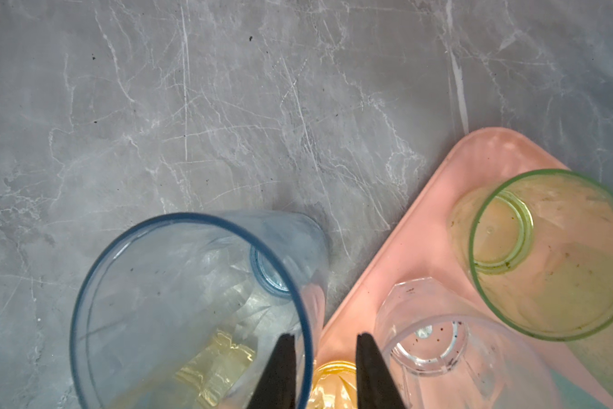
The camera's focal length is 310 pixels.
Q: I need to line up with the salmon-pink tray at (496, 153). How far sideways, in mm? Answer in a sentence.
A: The left-right offset of the salmon-pink tray at (496, 153) with respect to the end effector is 115 millimetres to the right.
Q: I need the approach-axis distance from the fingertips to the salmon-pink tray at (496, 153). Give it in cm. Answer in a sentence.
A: Along where the gripper points, the separation between its tips and the salmon-pink tray at (496, 153) is 13.8 centimetres.
